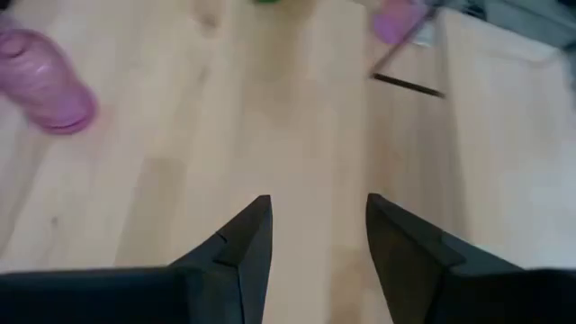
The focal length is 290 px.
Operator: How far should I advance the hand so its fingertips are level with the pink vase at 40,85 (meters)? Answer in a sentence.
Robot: The axial distance from the jaws to the pink vase at 40,85 is 0.159 meters.
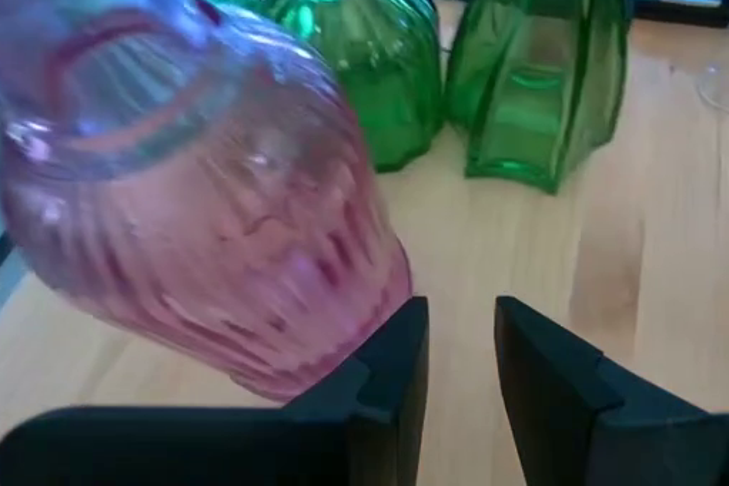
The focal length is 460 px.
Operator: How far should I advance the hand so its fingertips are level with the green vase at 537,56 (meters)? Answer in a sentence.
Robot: The axial distance from the jaws to the green vase at 537,56 is 0.061 meters.
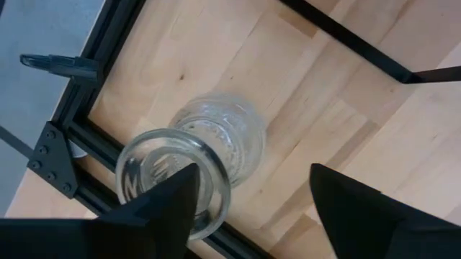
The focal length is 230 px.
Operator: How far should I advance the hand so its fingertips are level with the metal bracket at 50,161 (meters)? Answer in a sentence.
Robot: The axial distance from the jaws to the metal bracket at 50,161 is 0.116 meters.
